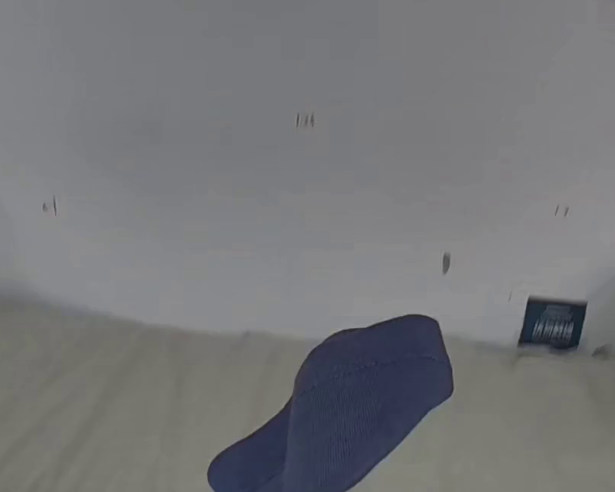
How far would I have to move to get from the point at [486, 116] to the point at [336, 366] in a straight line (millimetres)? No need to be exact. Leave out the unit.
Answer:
916
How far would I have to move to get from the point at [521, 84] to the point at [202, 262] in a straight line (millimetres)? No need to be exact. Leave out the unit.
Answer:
834
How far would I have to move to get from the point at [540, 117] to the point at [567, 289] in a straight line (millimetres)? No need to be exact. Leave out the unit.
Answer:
416
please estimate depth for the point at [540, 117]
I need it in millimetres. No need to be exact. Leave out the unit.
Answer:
877
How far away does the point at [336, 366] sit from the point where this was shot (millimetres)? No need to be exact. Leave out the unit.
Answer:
122
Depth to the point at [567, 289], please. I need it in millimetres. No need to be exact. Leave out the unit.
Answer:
940
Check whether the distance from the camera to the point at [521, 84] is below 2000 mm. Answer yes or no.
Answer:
yes
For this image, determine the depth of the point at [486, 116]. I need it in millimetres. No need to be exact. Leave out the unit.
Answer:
887
